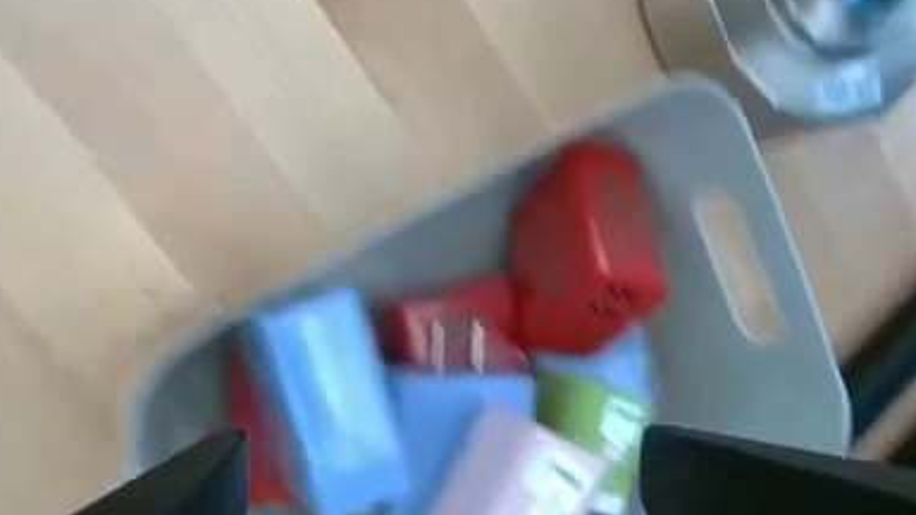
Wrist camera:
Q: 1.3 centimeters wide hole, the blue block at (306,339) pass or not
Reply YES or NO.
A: NO
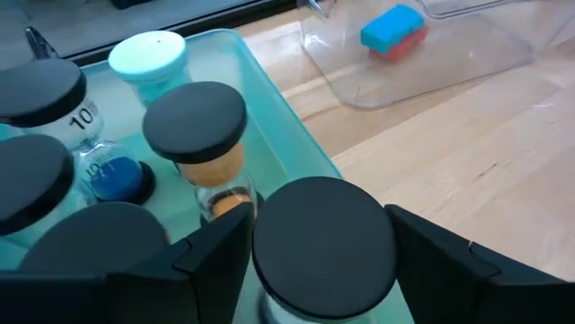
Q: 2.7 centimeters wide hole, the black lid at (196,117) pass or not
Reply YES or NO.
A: NO
